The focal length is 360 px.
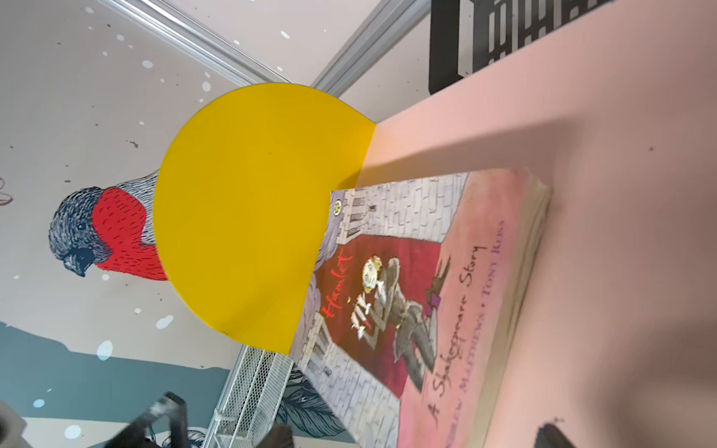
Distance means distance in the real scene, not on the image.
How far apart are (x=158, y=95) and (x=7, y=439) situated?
0.485m

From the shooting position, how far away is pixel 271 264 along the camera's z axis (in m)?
0.288

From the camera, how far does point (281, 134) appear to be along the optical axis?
0.293 meters

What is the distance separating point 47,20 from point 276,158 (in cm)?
50.1

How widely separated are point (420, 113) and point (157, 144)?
0.503m

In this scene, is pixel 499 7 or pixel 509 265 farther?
pixel 499 7

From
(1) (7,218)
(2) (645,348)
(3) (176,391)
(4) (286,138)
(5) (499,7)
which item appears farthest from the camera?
(3) (176,391)

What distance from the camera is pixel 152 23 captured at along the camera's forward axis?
24.12 inches

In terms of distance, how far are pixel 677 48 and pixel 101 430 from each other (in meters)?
0.731

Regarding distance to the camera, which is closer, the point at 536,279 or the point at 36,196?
the point at 536,279

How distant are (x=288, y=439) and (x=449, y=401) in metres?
0.066

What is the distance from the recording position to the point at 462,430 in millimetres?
121

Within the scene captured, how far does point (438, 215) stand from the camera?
168 mm

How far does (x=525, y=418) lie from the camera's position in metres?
0.109

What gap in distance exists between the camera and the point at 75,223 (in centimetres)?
57.1

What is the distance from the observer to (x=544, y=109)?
15.3 cm

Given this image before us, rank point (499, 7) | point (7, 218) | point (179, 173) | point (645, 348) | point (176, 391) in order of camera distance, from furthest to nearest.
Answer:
1. point (176, 391)
2. point (7, 218)
3. point (499, 7)
4. point (179, 173)
5. point (645, 348)

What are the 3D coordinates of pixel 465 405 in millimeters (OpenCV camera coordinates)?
(39, 62, 123)

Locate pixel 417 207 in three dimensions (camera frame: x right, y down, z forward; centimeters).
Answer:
(3.3, -0.8, 18.6)

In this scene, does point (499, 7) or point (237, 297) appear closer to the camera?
point (237, 297)

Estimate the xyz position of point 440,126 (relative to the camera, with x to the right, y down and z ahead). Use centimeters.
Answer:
(5.5, -5.9, 22.9)

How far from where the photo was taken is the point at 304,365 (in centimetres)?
25.6

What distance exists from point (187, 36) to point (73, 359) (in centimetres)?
47.5
